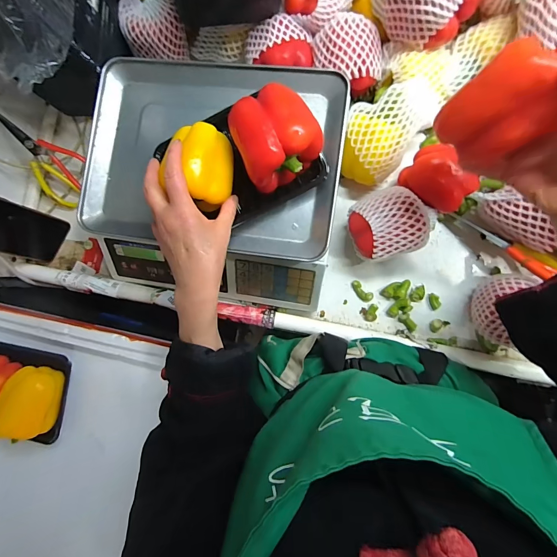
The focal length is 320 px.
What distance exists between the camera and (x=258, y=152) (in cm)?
32.4

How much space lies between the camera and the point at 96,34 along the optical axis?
1.301ft

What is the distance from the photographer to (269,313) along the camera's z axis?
492 millimetres

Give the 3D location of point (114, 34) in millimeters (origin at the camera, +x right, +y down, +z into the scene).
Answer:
(-234, -347, 433)

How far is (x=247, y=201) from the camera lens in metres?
0.407

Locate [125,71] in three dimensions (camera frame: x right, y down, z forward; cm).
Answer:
(-20.3, -27.6, 40.8)

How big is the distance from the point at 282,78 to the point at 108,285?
0.396 m

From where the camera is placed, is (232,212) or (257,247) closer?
(232,212)

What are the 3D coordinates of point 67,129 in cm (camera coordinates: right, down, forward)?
(-36.6, -26.0, 53.5)

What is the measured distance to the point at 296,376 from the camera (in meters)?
0.437

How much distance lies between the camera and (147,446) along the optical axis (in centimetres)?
34.6

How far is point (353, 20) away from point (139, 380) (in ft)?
1.913

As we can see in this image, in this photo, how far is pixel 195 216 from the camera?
33.0cm

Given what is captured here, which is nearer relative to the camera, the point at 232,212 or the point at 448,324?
the point at 232,212

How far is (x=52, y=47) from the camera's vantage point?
1.097 feet

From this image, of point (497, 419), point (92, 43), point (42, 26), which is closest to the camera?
point (497, 419)

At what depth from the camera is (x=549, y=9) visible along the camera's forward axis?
34.3cm

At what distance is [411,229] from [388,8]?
28.1 centimetres

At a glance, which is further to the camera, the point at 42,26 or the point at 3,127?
the point at 3,127

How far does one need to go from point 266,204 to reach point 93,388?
39.8 centimetres

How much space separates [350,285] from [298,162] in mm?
225

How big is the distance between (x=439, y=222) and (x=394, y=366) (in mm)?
236

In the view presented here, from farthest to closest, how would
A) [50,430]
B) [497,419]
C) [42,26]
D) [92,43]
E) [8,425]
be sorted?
1. [50,430]
2. [8,425]
3. [92,43]
4. [42,26]
5. [497,419]
